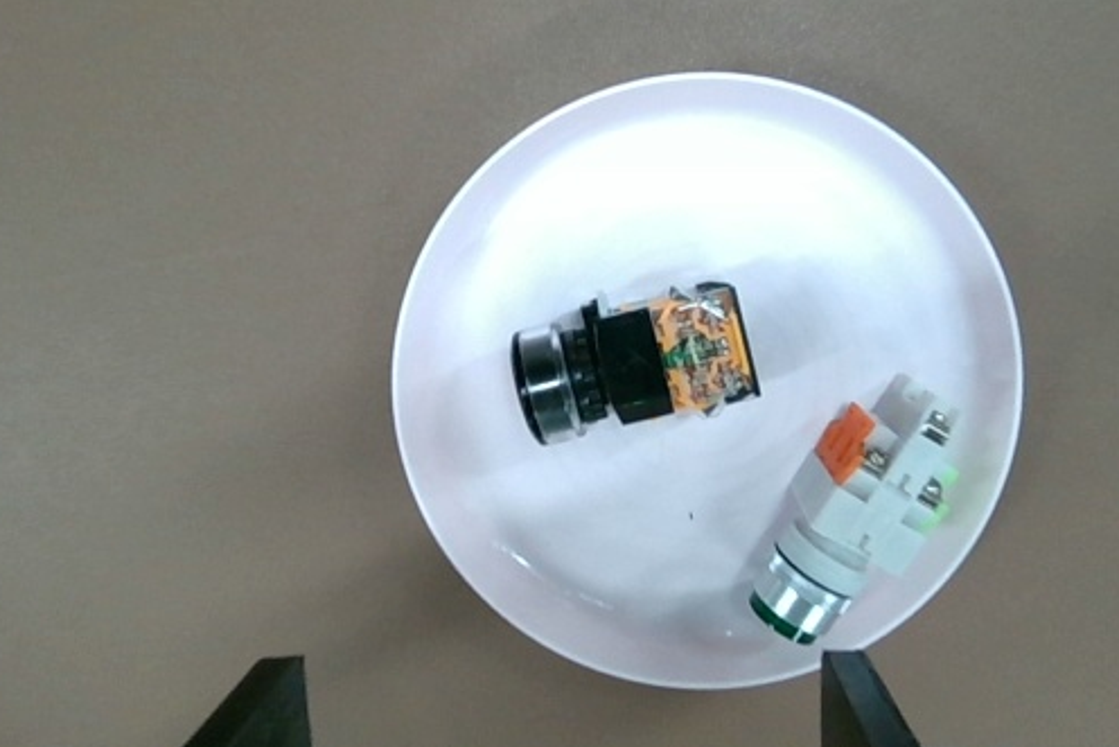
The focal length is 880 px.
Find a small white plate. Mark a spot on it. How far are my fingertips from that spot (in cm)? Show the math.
Where the fingertips would meet: at (563, 669), depth ≈ 16.4 cm
Small white plate: at (619, 540), depth ≈ 28.0 cm
Ahead = object depth − fingertip depth = 28.0 − 16.4 = 11.6 cm
Right of the fingertips ≈ 1.0 cm
Down from the fingertips ≈ 0.1 cm
Distance = √(ahead² + right² + down²) = √(11.6² + 1.0² + 0.1²) = 11.6 cm
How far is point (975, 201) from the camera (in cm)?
26.4
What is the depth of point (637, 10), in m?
0.259
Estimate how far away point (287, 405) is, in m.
0.283
